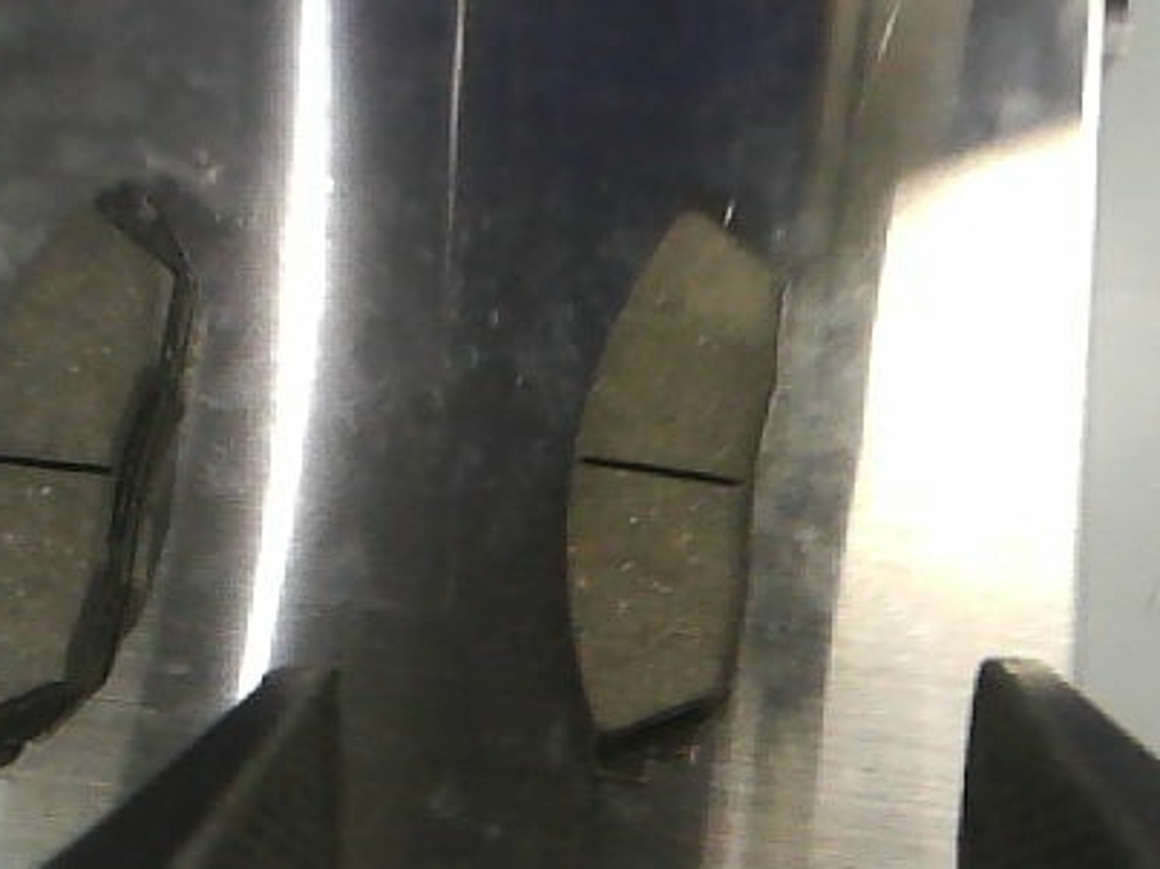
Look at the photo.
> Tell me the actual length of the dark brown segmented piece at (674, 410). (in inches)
3.9
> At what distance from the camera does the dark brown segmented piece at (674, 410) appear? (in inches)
10.7
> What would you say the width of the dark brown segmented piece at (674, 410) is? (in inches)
1.3
